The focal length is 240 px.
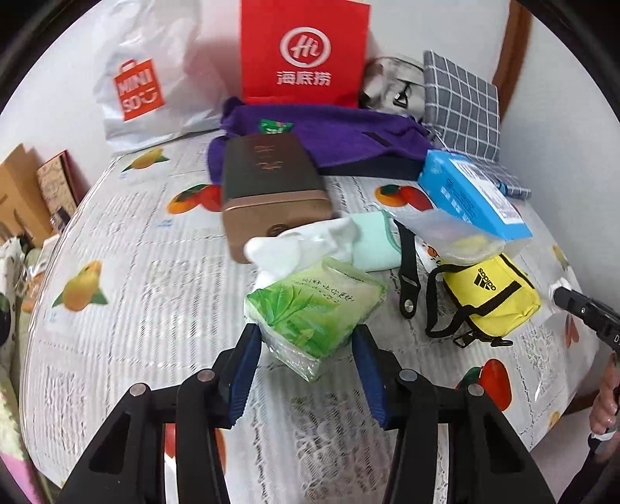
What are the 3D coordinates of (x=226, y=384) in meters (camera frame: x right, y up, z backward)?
(-0.028, -0.041, -0.074)

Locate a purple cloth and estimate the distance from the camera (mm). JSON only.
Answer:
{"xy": [329, 131], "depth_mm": 363}

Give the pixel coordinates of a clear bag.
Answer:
(457,236)

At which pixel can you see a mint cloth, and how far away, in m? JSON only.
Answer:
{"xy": [371, 240], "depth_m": 0.224}

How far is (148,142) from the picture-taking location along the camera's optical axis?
12.35 inches

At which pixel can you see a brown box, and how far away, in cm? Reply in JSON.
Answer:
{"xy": [271, 186], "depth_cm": 16.4}

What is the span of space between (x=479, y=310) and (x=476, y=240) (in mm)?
75

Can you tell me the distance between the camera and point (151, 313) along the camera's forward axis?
16.3 centimetres

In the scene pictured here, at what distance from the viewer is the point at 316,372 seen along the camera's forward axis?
0.341ft

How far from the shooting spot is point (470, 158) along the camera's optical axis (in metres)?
0.383

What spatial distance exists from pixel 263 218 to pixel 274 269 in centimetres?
4.0

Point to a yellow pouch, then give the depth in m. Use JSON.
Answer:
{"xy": [488, 298], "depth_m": 0.154}

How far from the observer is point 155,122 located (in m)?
0.277

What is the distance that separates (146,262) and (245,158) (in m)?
0.133

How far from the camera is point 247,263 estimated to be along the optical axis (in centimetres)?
19.9

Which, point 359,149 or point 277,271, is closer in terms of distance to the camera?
point 277,271

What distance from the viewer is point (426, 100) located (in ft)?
1.067

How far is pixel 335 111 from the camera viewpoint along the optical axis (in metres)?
0.381

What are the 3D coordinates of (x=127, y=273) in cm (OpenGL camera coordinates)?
(-17.0, -0.4, -18.1)

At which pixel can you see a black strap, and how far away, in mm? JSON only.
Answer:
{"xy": [407, 271], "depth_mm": 192}

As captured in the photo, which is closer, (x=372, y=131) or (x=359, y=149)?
(x=359, y=149)

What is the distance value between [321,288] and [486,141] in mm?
579

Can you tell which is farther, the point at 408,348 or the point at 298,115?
the point at 298,115
